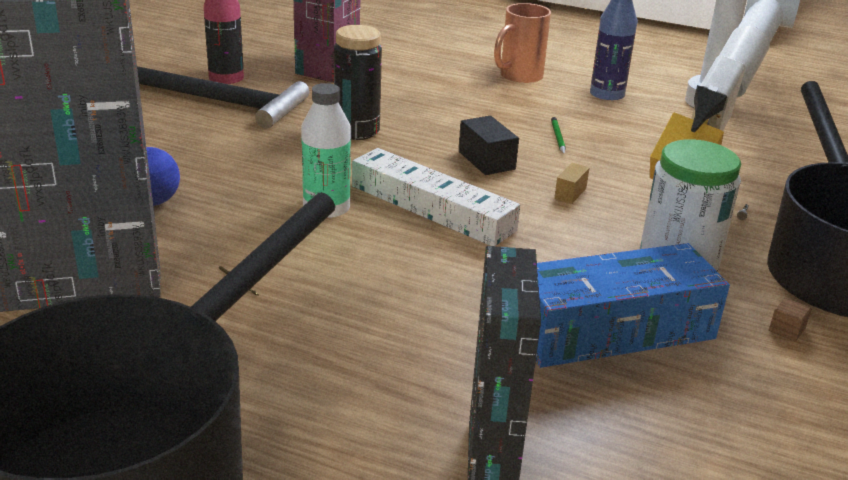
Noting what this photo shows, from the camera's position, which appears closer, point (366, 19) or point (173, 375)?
point (173, 375)

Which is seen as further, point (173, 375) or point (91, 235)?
point (91, 235)

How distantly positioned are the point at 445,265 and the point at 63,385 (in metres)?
0.411

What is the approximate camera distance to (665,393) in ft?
2.826

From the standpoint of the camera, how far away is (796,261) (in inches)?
39.00

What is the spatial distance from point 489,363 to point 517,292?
53 millimetres

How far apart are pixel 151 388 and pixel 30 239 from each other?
20.3 cm

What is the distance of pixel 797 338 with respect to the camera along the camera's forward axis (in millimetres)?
935

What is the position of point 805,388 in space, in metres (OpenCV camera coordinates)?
(0.348, 0.136, 0.876)

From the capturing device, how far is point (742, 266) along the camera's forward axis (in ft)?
3.443

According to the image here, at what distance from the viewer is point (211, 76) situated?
1413mm

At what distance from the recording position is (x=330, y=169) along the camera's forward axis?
1065 millimetres

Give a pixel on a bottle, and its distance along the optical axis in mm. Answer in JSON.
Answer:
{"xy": [326, 149], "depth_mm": 1051}

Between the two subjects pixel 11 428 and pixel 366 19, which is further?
pixel 366 19

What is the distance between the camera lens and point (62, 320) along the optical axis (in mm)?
748

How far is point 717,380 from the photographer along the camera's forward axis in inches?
34.66

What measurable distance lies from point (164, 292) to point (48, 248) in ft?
0.392

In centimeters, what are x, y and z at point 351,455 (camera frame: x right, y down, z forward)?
(-5.9, 17.4, 77.7)
